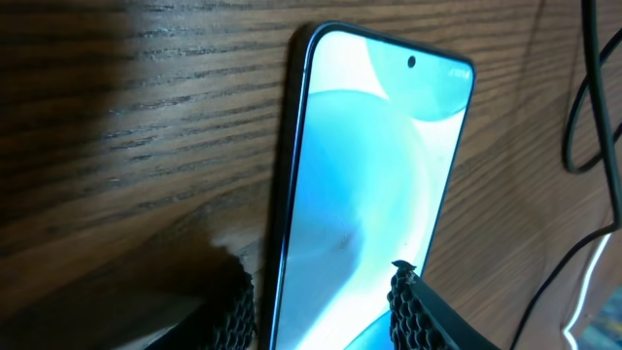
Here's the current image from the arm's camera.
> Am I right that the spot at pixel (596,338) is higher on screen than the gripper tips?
no
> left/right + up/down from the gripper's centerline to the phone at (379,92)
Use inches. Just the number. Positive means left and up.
[-0.8, 2.1]
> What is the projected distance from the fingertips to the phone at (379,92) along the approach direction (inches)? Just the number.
0.9
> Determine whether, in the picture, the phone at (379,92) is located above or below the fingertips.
above
